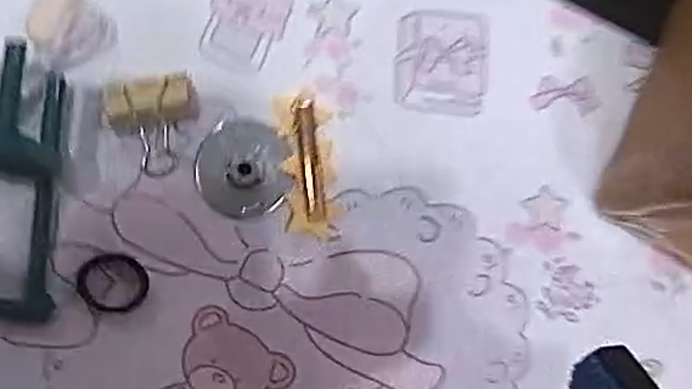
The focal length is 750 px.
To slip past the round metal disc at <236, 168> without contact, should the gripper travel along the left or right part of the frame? Right.
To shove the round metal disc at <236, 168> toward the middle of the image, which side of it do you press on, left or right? Left.
